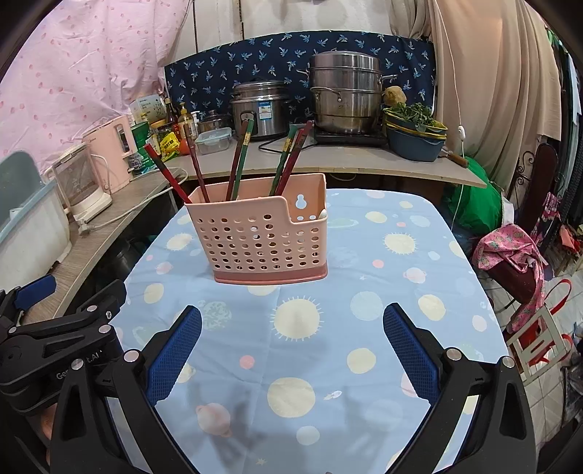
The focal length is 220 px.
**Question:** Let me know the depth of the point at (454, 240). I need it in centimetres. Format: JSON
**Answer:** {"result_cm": 38.8}

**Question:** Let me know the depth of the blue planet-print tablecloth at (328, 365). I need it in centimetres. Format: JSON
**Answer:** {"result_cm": 24.0}

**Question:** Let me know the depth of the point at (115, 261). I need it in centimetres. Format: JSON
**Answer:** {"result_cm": 51.8}

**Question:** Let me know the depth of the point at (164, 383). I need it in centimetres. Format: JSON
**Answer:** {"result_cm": 6.2}

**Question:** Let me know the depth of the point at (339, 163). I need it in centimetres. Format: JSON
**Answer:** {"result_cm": 63.4}

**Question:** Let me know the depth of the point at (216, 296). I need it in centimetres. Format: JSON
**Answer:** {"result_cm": 33.4}

